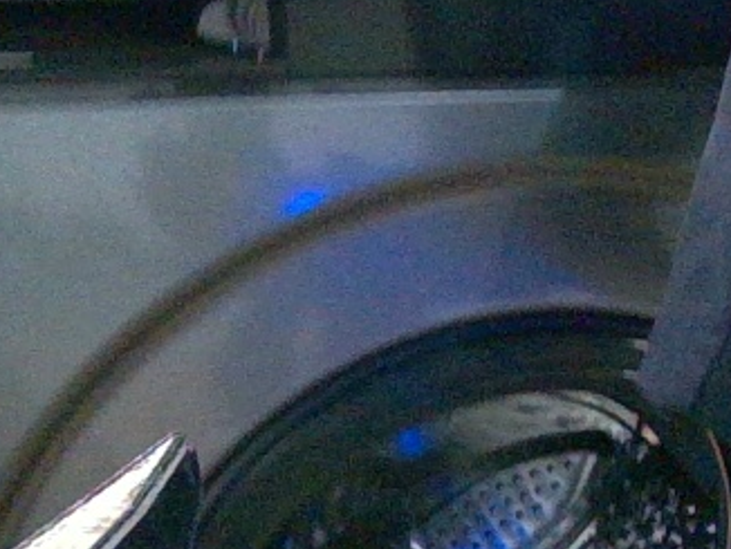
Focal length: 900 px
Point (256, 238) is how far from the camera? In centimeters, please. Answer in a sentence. The depth is 32.3 cm.
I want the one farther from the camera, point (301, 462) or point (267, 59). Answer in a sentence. Point (301, 462) lies farther out.
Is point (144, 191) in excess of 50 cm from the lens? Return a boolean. False
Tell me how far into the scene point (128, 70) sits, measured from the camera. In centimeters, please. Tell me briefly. 30.1 cm or so.
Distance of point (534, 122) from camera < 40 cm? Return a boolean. True
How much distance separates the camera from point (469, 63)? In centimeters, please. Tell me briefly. Close to 31.7 cm.
